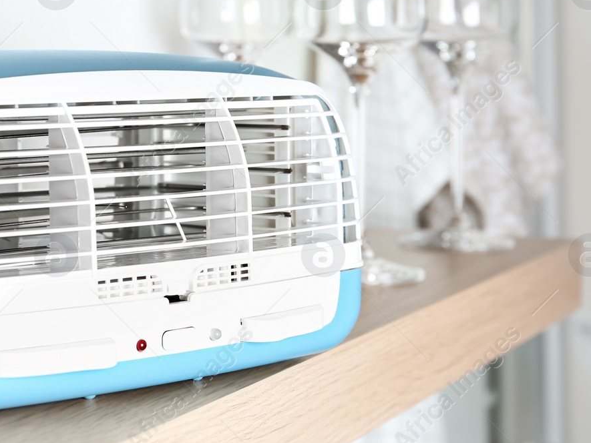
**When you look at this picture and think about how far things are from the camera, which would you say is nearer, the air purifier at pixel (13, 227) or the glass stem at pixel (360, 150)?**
The air purifier, I think.

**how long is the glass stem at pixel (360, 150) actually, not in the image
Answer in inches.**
It's 3.9 in long.

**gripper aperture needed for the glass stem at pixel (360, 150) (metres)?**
0.007 m wide.

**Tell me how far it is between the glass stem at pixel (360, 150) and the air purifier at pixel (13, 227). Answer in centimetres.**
Best guess: 28.5 cm.

